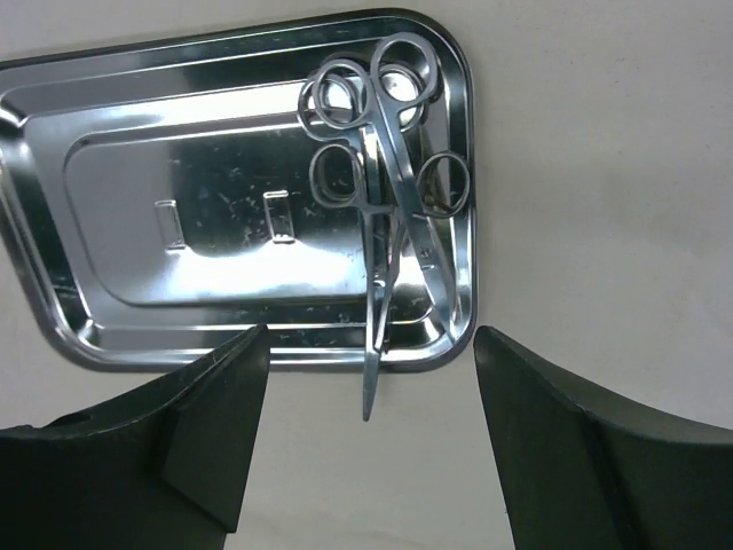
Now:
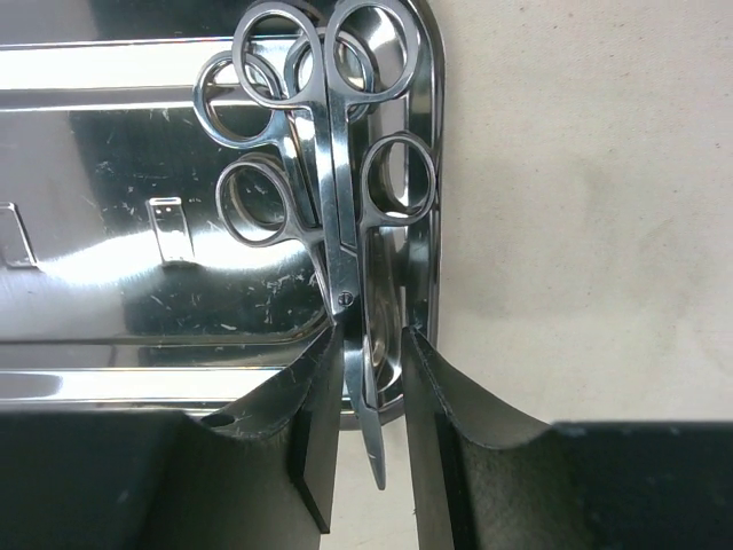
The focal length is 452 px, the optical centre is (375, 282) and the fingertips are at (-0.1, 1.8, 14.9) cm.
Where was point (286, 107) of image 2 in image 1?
[357, 124]
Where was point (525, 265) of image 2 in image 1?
[553, 241]
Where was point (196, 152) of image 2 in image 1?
[298, 158]
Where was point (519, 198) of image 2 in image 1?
[545, 190]
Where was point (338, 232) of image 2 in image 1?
[405, 204]
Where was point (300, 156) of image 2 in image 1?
[366, 161]
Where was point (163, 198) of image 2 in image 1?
[274, 192]
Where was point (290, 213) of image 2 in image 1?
[358, 189]
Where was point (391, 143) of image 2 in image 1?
[438, 159]
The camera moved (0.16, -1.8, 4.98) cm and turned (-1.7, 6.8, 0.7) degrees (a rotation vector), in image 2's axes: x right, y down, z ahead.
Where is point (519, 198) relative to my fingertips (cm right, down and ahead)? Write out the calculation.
In image 1: (545, 190)
Lens distortion: small
With the camera's turn undone = (545, 190) rotated by (1.7, -6.8, -0.7) degrees = (486, 178)
Shift in x = 486 - 519 = -33 px
Pixels from centre = 486 - 375 = 111 px
Depth = (focal length * move right - pixels from centre * move ahead) / shift = (452 * 0.16 - 111 * 4.98) / (-33) = (72.32 - 552.78) / (-33) = -480.46 / (-33) = 14.6 cm
Right of the camera = (x - centre x) * depth / focal length = (519 - 375) * 14.6 / 452 = 4.7 cm
Down from the camera = (y - centre y) * depth / focal length = (198 - 282) * 14.6 / 452 = -2.7 cm
From the fingertips = (right, down, depth) - fingertips = (4.7, -2.7, 14.6) - (-0.1, 1.8, 14.9) = (4.8, -4.5, -0.3) cm
Between the fingers? no
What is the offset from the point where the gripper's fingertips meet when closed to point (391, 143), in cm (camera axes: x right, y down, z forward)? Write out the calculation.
In image 1: (438, 159)
Lens distortion: small
With the camera's turn undone = (438, 159) rotated by (1.7, -6.8, -0.7) degrees = (383, 145)
Shift in x = 383 - 391 = -8 px, too small to triangulate
Estimated depth ~ 13.6 cm
Right of the camera = (x - centre x) * depth / focal length = (391 - 375) * 13.6 / 452 = 0.5 cm
Down from the camera = (y - centre y) * depth / focal length = (143 - 282) * 13.6 / 452 = -4.2 cm
From the fingertips = (right, down, depth) - fingertips = (0.5, -4.2, 13.6) - (-0.1, 1.8, 14.9) = (0.6, -6.0, -1.3) cm
Between the fingers? no
